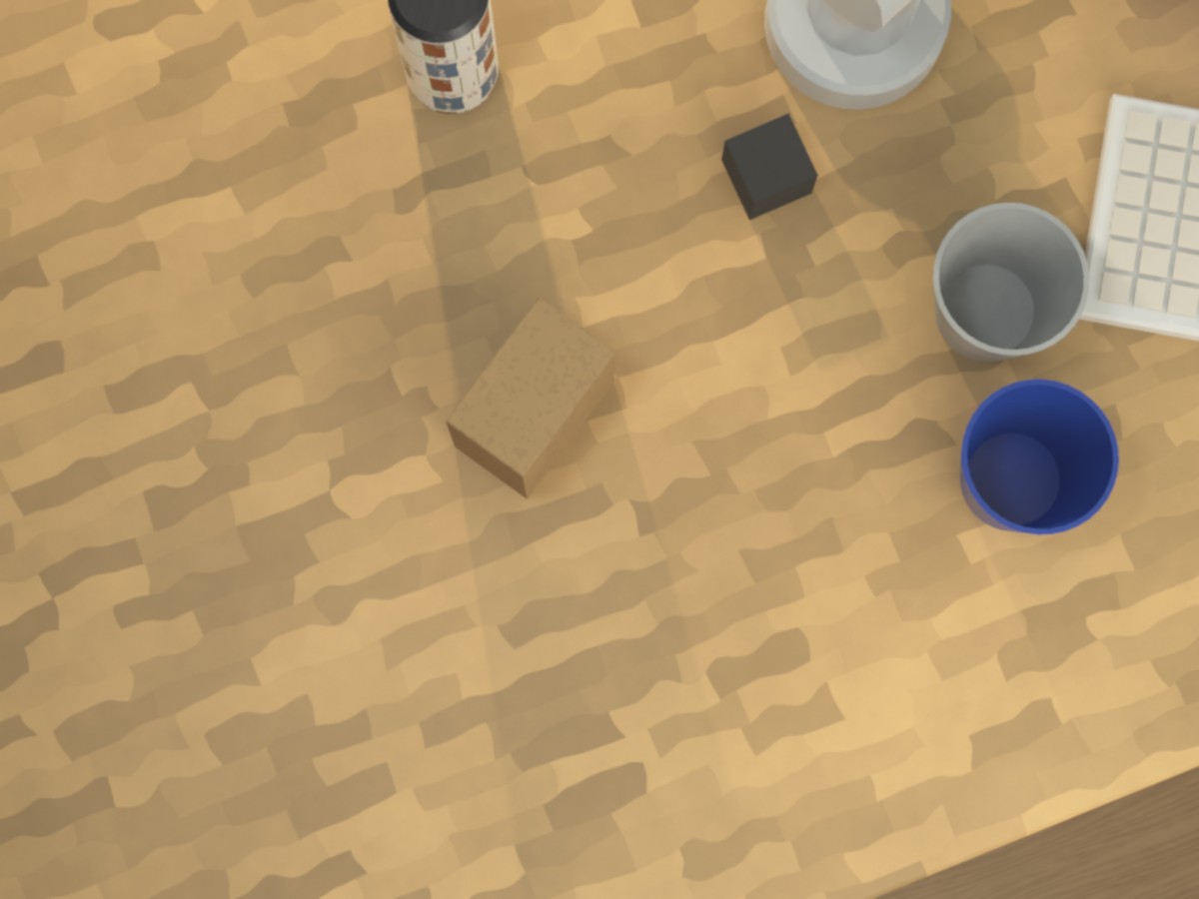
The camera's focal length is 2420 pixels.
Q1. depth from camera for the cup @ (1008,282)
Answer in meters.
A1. about 1.36 m

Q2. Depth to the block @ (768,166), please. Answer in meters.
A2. about 1.34 m

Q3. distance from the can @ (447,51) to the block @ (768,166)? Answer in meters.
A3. about 0.19 m

